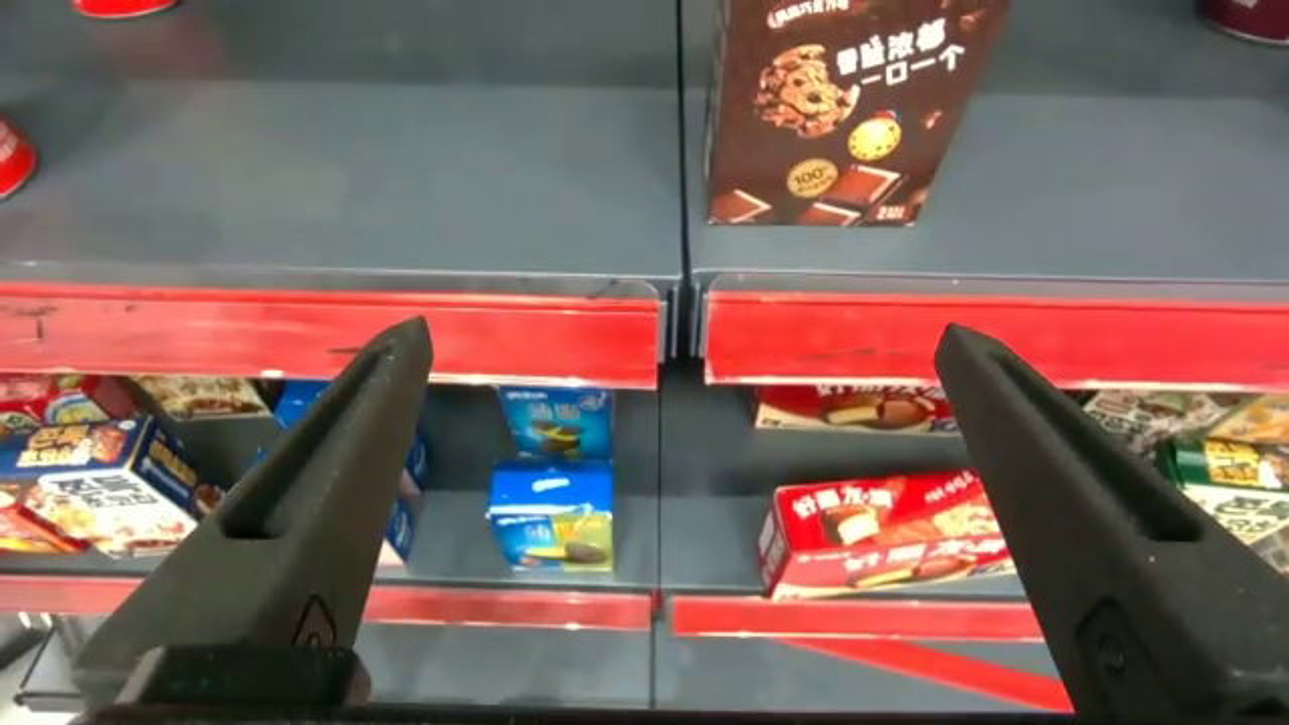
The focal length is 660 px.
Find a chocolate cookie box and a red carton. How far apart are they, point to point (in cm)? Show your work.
Chocolate cookie box: pixel (848, 73), depth ≈ 23.2 cm
Red carton: pixel (861, 534), depth ≈ 50.7 cm
Gap in the image plane ≈ 25.8 cm
Depth gap = 50.7 - 23.2 = 27.5 cm
Straight-line distance = sqrt(gap in the image plane^2 + depth gap^2) = sqrt(25.8^2 + 27.5^2) = 37.7 cm
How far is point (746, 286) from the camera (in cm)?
27.2
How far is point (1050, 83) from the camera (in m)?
0.35
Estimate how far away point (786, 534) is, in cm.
51.2
